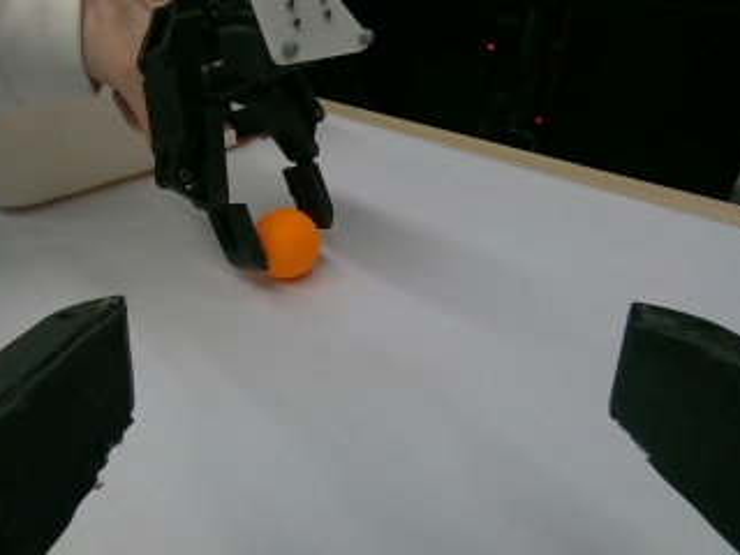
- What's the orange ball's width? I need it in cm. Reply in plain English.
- The orange ball: about 3.1 centimeters.
